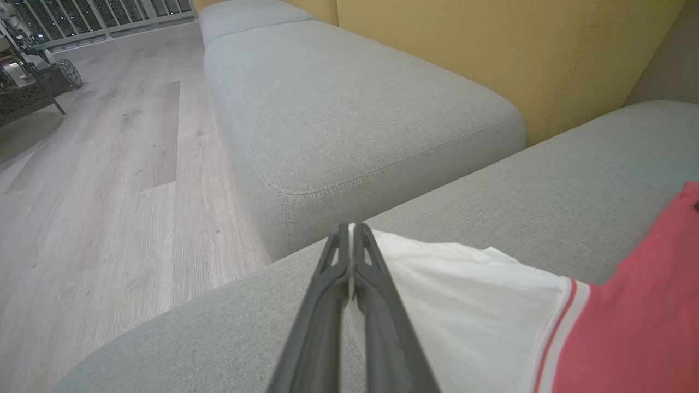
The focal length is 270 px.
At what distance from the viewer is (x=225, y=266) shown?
0.684 meters

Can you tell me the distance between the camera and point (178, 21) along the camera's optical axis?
2.602 meters

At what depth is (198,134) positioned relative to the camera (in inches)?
46.22

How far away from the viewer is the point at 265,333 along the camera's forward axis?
0.696 ft

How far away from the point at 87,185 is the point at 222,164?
53.0 cm

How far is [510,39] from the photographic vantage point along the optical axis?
1.795 feet

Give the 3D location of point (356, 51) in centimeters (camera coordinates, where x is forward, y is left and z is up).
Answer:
(74.0, -2.6, 38.4)

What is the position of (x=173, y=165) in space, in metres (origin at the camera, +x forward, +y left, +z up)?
(1.024, 0.677, 0.089)

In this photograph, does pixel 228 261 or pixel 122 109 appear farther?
pixel 122 109

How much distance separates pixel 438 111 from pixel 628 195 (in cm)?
29.4

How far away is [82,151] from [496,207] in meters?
1.633

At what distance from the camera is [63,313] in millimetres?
611

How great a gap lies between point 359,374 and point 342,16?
1.331 metres

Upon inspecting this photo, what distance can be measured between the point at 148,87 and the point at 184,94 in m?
0.376

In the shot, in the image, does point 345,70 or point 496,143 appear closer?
point 496,143

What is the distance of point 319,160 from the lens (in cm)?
40.7

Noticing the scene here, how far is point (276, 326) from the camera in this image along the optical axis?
21.6 cm

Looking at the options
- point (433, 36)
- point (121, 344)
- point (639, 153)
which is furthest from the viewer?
point (433, 36)

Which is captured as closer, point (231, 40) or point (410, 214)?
point (410, 214)

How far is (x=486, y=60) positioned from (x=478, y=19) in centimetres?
9.4

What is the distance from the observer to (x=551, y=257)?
22.7 centimetres

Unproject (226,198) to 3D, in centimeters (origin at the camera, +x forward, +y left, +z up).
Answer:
(86.5, 39.3, -3.4)

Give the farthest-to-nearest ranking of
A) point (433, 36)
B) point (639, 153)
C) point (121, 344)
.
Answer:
point (433, 36)
point (639, 153)
point (121, 344)
